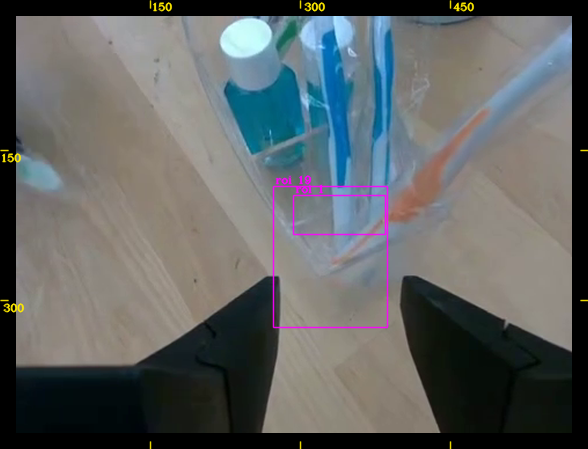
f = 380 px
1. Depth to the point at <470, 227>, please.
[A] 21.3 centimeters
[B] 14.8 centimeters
[A]
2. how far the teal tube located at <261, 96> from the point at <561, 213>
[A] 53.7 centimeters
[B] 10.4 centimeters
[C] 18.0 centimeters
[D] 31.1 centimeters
[C]
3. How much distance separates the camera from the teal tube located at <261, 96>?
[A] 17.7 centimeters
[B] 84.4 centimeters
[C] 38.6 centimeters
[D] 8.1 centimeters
[A]
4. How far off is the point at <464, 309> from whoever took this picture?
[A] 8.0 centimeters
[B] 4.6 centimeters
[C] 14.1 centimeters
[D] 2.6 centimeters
[A]
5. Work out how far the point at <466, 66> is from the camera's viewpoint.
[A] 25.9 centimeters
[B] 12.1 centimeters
[A]
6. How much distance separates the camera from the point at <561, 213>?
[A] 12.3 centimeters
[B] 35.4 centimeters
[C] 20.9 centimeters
[C]
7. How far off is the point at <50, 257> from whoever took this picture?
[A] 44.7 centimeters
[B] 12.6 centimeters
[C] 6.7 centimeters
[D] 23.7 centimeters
[D]
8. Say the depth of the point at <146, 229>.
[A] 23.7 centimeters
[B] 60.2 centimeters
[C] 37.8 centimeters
[A]
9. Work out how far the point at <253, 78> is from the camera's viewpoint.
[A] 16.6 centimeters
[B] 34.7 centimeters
[A]
